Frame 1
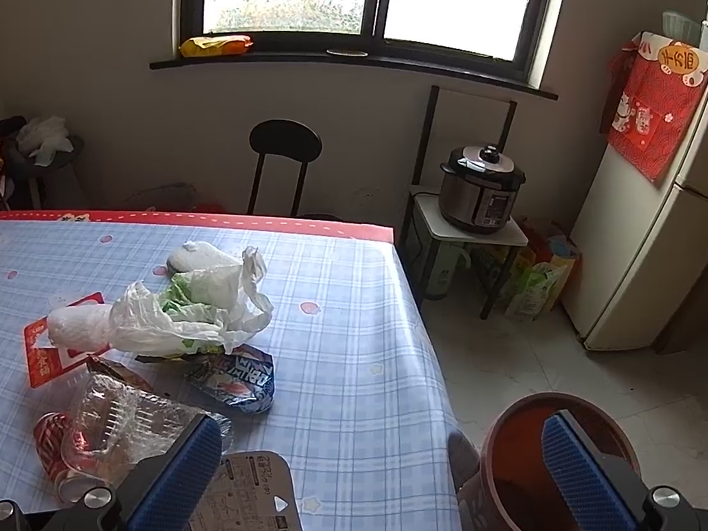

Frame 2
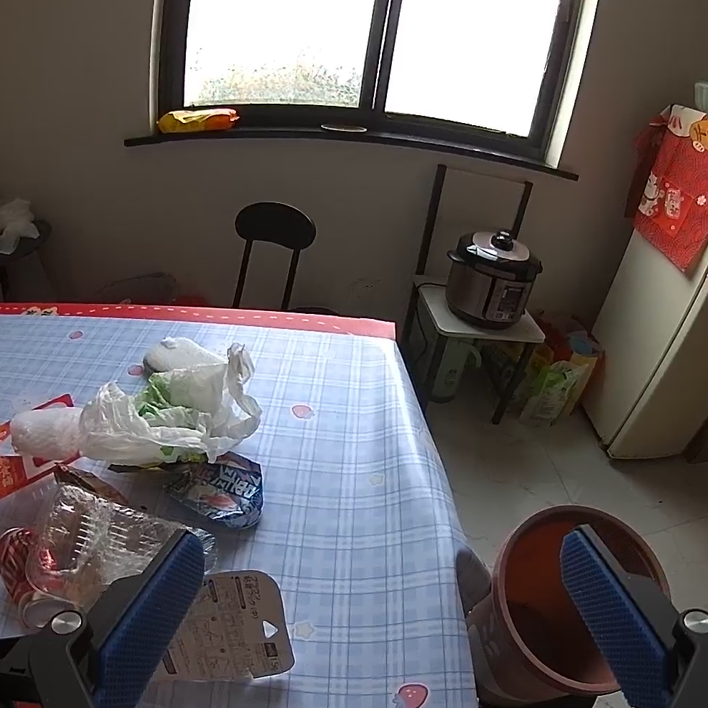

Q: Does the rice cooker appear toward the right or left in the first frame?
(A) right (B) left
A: (A) right
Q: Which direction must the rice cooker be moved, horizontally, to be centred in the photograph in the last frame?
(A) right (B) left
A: (B) left
